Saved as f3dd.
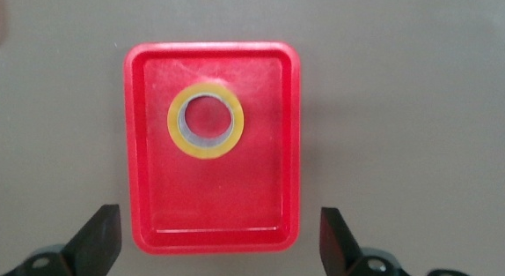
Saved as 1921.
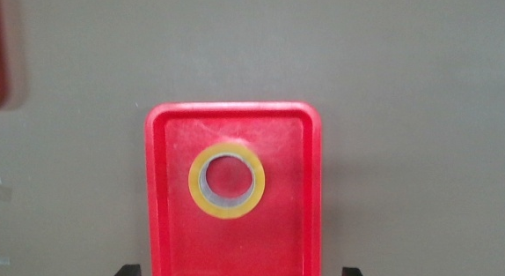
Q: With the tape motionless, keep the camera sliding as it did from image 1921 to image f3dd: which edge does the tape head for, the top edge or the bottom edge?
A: The top edge
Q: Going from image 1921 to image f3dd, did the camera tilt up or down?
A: Down
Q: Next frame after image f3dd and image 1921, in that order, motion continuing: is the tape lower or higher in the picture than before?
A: Lower
